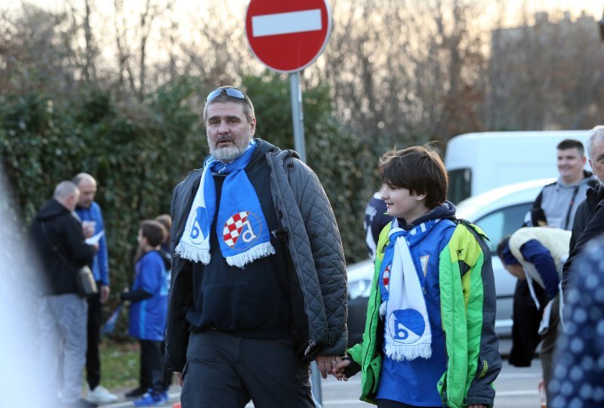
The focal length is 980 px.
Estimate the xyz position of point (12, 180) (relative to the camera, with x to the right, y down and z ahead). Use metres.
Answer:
(-3.26, -0.27, 11.02)

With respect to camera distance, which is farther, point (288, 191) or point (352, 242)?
point (352, 242)

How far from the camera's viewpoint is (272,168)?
14.8 ft

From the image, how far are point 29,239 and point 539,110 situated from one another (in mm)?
28972

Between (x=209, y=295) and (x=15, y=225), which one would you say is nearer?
(x=209, y=295)

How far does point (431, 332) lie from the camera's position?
3934 mm

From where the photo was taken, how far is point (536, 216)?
7637mm

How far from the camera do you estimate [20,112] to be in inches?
438

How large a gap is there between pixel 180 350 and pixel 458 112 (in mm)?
23901

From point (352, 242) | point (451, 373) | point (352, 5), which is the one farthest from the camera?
point (352, 5)

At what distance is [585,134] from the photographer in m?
14.4

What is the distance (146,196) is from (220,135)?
862 centimetres

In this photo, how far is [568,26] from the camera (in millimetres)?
36062

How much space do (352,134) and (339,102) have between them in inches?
334

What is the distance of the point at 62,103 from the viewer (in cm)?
1253

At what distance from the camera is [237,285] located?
437cm

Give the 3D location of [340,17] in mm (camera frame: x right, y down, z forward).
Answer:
(1046, -5125, 26828)

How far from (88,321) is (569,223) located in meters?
4.82

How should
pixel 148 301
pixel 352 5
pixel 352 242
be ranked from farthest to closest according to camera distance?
pixel 352 5 → pixel 352 242 → pixel 148 301

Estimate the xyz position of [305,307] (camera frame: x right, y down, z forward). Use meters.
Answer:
(0.01, 0.45, 4.32)

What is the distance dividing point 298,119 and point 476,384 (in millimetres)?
2548

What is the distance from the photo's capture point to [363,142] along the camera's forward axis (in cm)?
1962
